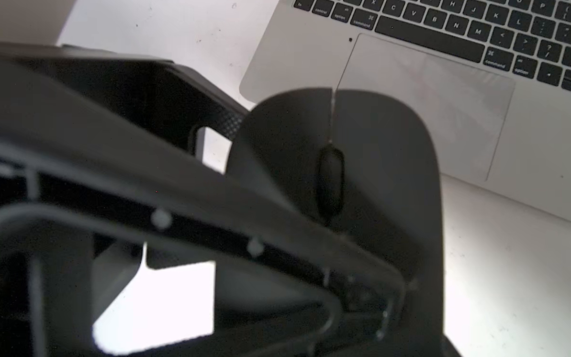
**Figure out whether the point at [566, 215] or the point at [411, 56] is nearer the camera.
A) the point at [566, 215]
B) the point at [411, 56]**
A)

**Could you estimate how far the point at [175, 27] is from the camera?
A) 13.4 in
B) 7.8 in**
A)

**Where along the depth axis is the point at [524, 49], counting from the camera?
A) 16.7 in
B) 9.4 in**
B)

